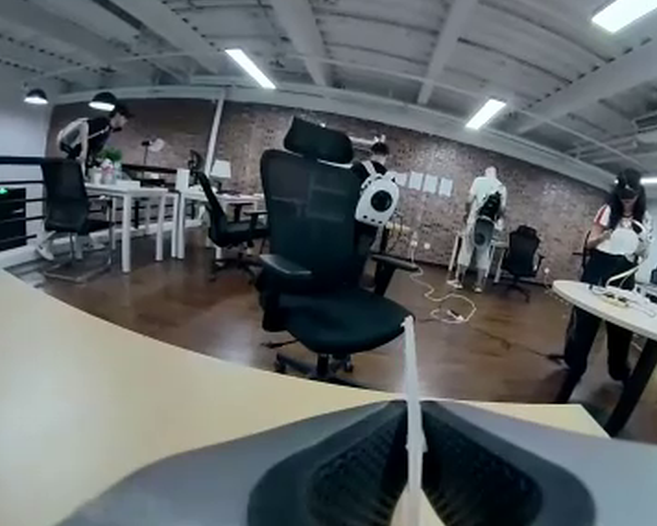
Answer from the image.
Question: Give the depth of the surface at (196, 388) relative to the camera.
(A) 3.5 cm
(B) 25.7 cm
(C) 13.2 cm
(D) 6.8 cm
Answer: B

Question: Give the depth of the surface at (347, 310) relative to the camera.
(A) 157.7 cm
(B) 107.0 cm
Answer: B

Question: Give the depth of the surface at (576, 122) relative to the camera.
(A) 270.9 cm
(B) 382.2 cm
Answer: A

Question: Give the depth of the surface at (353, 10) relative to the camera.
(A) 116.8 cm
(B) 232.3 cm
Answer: B

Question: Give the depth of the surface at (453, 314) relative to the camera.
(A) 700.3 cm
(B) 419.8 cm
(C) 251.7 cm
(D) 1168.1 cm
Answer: C

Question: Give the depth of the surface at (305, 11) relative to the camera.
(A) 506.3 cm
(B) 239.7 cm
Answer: B

